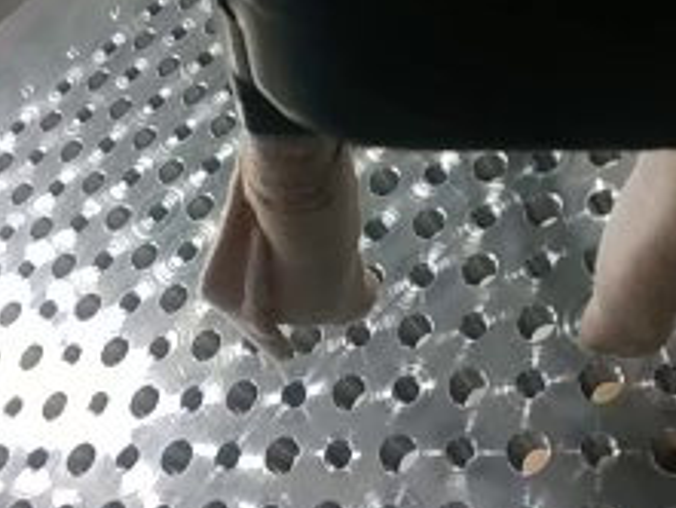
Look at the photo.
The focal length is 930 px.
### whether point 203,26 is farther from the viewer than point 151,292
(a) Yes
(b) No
(a) Yes

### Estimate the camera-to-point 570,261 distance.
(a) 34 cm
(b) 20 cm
(b) 20 cm

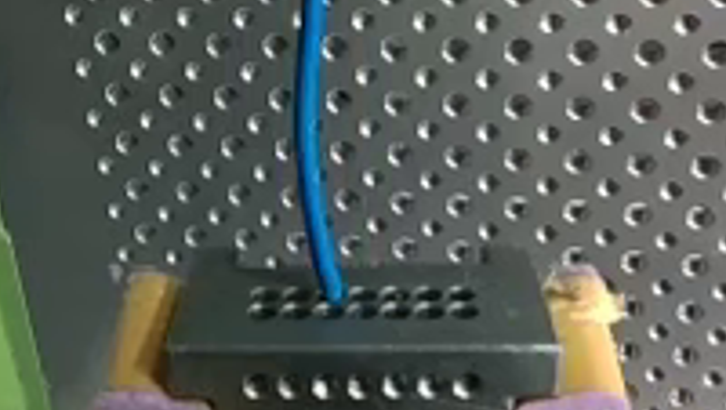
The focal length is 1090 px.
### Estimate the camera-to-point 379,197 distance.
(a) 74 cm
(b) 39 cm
(b) 39 cm

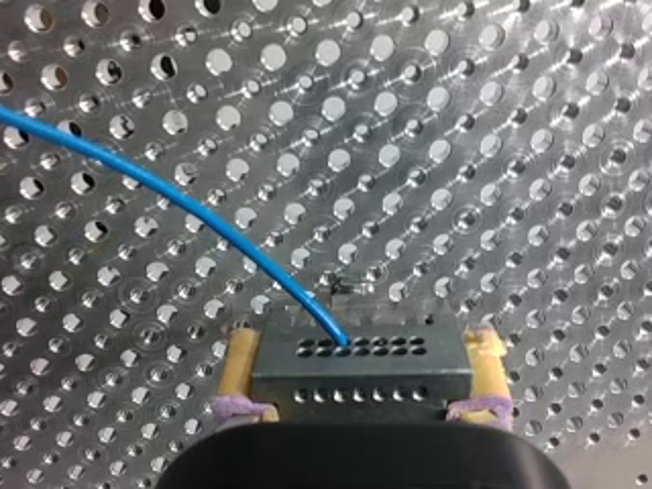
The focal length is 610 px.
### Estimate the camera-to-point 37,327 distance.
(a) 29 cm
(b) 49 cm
(a) 29 cm

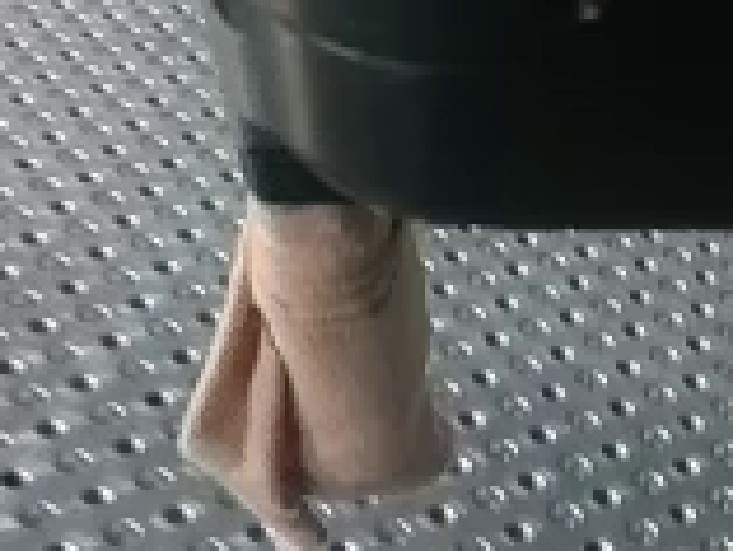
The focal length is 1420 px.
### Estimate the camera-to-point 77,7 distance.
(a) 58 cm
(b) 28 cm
(a) 58 cm

